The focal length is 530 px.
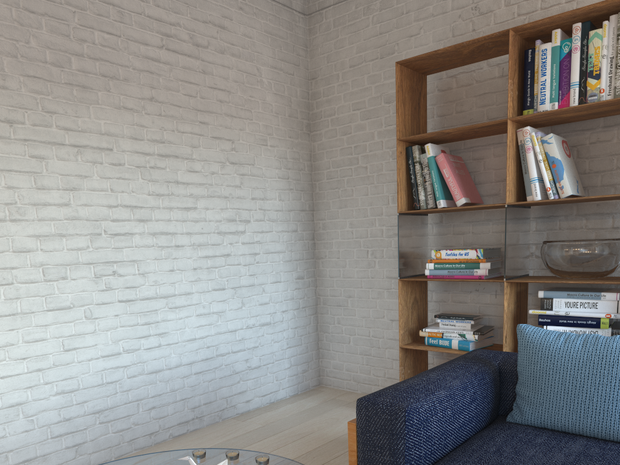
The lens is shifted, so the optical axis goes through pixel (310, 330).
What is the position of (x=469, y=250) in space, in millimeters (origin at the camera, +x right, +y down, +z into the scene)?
(908, -455, 3005)

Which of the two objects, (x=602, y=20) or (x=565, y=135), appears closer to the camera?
(x=602, y=20)

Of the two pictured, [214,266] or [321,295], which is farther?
[321,295]

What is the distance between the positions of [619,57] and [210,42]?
2.27 m

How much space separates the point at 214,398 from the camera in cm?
352

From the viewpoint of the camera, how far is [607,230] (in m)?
2.84

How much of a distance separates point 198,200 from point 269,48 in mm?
1263

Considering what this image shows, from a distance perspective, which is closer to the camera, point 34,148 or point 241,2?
point 34,148

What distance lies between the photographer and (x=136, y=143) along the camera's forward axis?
295 cm

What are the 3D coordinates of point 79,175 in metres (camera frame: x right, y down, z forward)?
(-1.19, -0.80, 2.73)

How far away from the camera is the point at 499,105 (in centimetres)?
310

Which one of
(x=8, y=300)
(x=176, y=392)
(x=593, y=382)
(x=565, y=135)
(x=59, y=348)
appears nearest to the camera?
(x=593, y=382)

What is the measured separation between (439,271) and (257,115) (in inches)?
65.4

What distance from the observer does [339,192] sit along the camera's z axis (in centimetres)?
395

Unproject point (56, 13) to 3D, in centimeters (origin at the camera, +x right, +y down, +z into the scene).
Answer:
(-124, -155, 258)

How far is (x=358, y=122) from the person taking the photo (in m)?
3.76

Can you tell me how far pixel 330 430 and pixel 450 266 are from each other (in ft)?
4.07

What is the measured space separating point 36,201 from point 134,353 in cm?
95

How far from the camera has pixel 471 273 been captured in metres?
3.02

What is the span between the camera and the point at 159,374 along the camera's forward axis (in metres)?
3.18

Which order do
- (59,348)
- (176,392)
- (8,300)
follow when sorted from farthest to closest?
(176,392)
(59,348)
(8,300)

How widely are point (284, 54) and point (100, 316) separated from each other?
2.30 meters

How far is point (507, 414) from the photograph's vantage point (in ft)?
7.58
